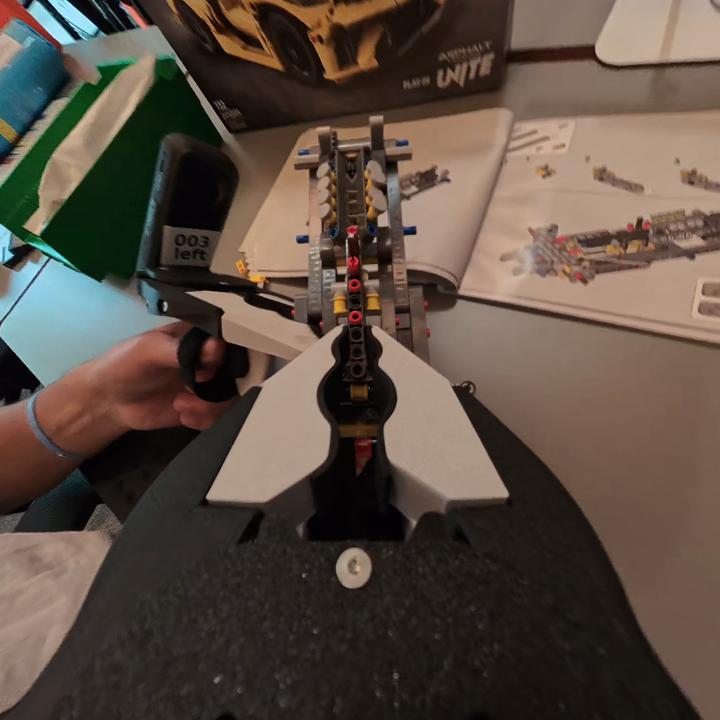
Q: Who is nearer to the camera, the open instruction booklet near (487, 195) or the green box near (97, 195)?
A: open instruction booklet
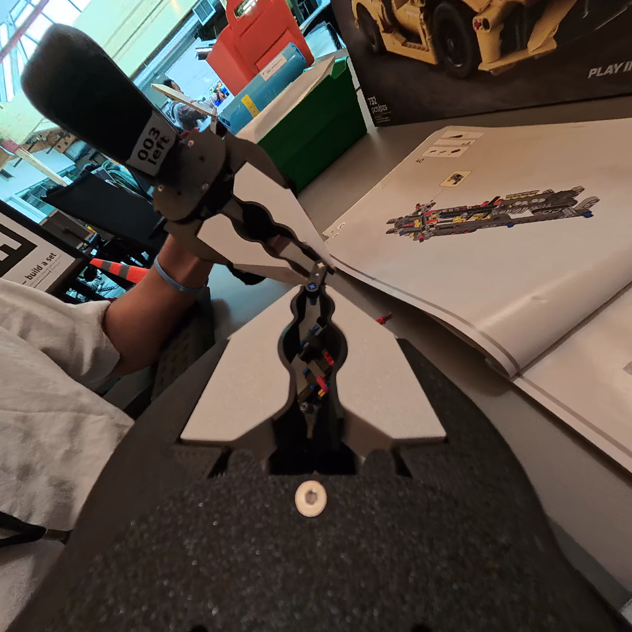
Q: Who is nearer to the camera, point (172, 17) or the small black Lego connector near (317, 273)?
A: small black Lego connector near (317, 273)
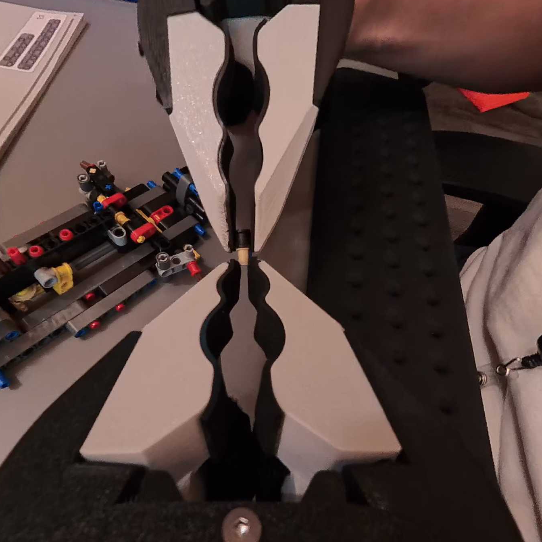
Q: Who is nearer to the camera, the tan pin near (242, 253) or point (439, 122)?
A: tan pin near (242, 253)
